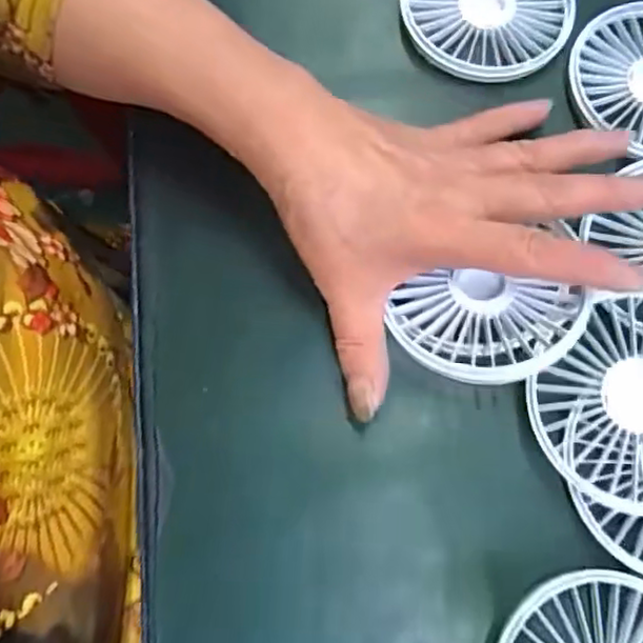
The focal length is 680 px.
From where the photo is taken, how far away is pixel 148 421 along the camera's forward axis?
0.31 m

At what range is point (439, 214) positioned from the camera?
10.34 inches

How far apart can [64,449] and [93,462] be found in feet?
0.04

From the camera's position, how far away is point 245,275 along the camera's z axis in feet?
1.05

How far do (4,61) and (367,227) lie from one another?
7.10 inches

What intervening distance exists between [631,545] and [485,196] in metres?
0.15

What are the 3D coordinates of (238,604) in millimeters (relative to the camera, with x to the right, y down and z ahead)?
(-31, 109, 290)

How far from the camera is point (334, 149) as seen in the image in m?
0.26

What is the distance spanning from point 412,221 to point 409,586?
147 mm

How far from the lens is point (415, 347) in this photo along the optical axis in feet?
0.90

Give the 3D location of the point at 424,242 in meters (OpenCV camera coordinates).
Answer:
(0.041, -0.032, 0.262)

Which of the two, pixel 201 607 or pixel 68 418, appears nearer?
pixel 68 418

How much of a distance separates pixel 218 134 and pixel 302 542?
171 mm

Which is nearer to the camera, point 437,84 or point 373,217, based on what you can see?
point 373,217

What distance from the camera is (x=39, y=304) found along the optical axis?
0.23 metres

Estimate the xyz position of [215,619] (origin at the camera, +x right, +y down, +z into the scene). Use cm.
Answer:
(-4.0, 11.4, 28.9)

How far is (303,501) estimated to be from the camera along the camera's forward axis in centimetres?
29.9

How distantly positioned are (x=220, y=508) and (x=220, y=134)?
15.4cm

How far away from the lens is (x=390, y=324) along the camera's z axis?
278mm

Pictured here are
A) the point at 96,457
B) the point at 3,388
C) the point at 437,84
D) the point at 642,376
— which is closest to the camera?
the point at 3,388

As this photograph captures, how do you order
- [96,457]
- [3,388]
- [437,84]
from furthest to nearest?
[437,84], [96,457], [3,388]

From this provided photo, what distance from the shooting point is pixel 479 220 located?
266 millimetres
